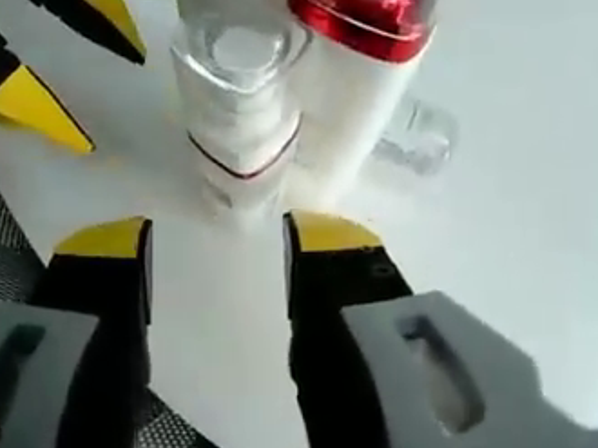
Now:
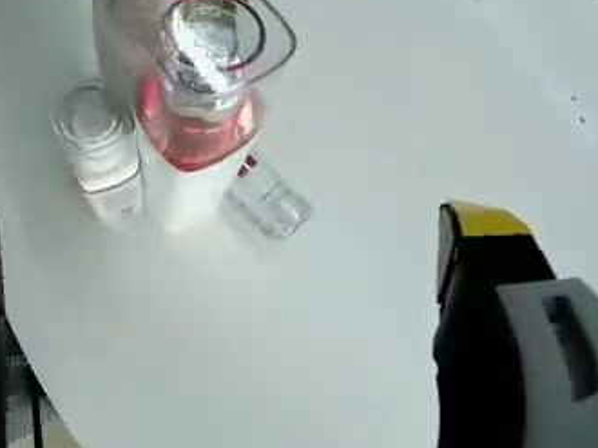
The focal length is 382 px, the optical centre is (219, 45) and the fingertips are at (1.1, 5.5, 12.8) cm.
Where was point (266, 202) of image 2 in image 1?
[412, 133]
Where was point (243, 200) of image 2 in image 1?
[392, 139]
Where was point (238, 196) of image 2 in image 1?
[387, 136]
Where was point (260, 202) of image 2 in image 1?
[406, 135]
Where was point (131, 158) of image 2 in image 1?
[291, 105]
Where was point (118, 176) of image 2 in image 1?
[282, 137]
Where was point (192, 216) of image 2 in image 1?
[353, 174]
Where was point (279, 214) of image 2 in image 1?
[430, 142]
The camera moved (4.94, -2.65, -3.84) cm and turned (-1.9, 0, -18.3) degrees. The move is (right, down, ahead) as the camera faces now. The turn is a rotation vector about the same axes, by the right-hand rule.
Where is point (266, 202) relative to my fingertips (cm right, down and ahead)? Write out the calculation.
Same point in image 1: (412, 133)
Lens distortion: too large to triangulate
Depth by eye ≈ 20.8 cm
Right of the camera ≈ 2.8 cm
Down from the camera ≈ 9.1 cm
Offset = (right, down, depth) - fingertips = (2.8, 9.1, 20.8) - (1.1, 5.5, 12.8) = (1.7, 3.6, 8.0) cm
Between the fingers? no
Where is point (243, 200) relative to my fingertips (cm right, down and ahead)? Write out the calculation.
Same point in image 1: (392, 139)
Lens distortion: too large to triangulate
Depth by eye ≈ 20.9 cm
Right of the camera ≈ 1.4 cm
Down from the camera ≈ 9.0 cm
Offset = (right, down, depth) - fingertips = (1.4, 9.0, 20.9) - (1.1, 5.5, 12.8) = (0.3, 3.5, 8.1) cm
Between the fingers? no
